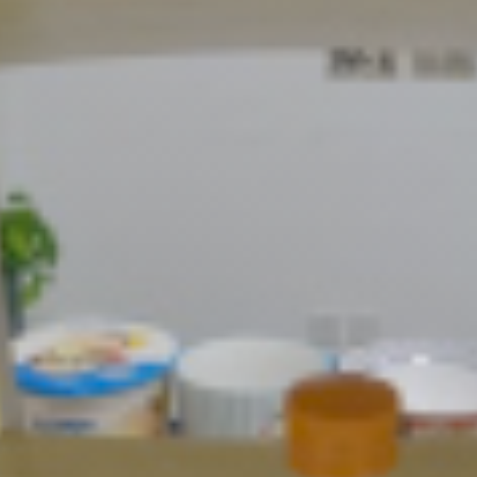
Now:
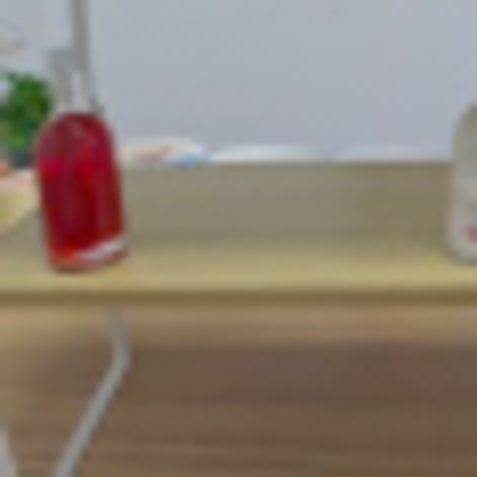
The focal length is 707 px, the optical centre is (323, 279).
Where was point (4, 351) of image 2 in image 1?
out of view
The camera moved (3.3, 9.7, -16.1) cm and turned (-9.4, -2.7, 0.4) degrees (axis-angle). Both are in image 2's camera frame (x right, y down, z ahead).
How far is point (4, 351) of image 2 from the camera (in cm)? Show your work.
In image 1: out of view, so can't triangulate
Estimated depth ≈ 55.8 cm
